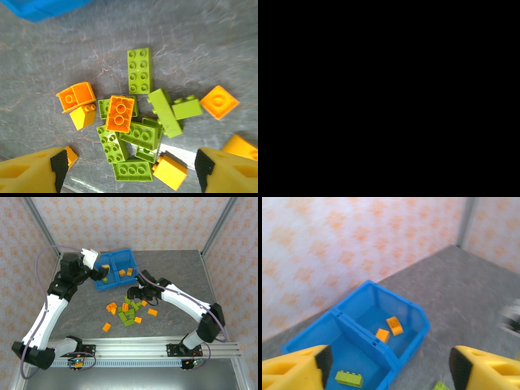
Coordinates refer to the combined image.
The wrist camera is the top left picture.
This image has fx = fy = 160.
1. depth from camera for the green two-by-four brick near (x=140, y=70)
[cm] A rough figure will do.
Roughly 22 centimeters.
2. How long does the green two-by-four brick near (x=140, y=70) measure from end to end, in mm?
64 millimeters.
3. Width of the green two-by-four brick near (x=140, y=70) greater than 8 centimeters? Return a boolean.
False
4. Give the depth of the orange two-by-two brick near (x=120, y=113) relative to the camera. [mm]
It's about 218 millimeters away.
